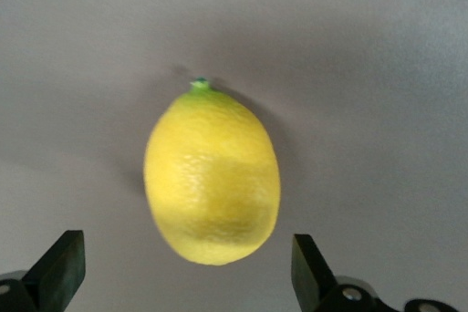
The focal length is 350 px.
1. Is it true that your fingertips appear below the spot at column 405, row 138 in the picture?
Yes
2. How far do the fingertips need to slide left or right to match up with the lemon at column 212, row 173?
Right: 0.4 in
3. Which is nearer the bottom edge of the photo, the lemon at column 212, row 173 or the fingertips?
The fingertips
